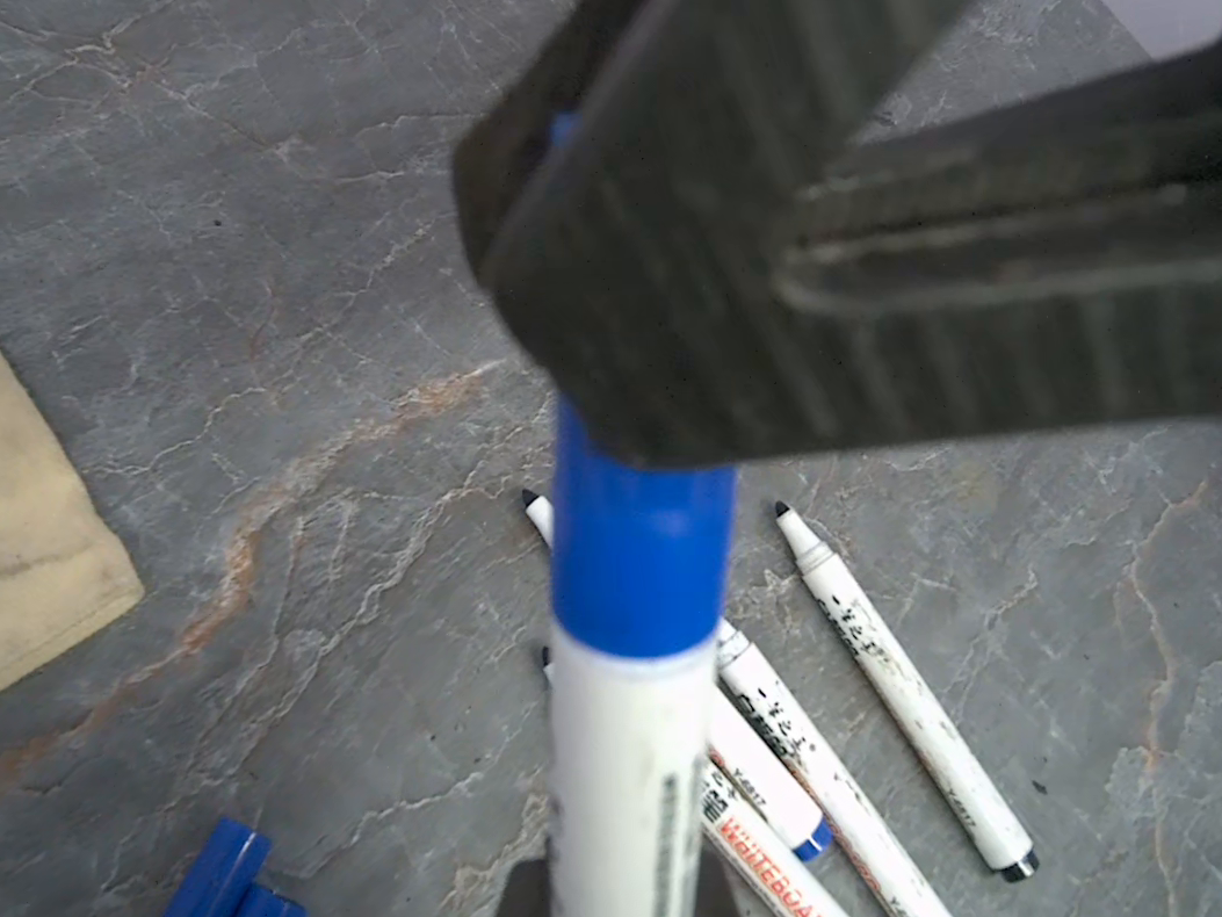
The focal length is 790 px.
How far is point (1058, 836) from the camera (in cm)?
25.1
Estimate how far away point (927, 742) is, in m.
0.24
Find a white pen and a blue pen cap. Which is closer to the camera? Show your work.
White pen: at (981, 807), depth: about 23.4 cm
Blue pen cap: at (640, 550), depth: about 5.3 cm
Comparison: 5.3 < 23.4
Closer to the camera: blue pen cap
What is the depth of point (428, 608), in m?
0.22
